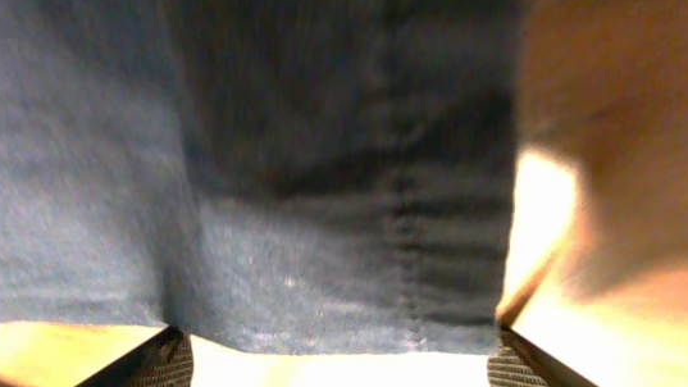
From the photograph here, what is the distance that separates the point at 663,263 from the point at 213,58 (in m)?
0.077

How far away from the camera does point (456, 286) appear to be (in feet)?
0.262

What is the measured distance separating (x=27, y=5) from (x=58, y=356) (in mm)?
215

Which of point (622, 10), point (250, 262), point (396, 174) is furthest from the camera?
point (250, 262)

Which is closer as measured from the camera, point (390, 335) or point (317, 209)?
point (317, 209)

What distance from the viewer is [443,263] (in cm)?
7.6

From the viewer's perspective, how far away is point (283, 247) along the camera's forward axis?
82 millimetres

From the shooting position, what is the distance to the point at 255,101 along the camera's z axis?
2.50 inches

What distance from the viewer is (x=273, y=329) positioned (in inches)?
4.33

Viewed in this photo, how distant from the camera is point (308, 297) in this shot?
0.307 ft

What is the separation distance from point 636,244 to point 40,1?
0.324 ft

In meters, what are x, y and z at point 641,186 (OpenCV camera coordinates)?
(0.042, -0.001, 0.058)

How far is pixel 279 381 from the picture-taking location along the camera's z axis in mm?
147

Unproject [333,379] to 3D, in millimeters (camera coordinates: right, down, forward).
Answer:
(-3, 60, 132)

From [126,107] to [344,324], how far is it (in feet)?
0.219

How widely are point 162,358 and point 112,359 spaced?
0.133 m

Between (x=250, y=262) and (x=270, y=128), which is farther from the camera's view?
(x=250, y=262)

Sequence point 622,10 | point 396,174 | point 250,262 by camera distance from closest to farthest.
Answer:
1. point 622,10
2. point 396,174
3. point 250,262

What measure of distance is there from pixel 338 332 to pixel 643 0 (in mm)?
88

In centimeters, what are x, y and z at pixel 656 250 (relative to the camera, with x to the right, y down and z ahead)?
(4.9, 0.9, 6.5)

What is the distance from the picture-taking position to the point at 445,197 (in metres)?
0.066

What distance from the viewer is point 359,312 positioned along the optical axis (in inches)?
3.73

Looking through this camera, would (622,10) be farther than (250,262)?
No
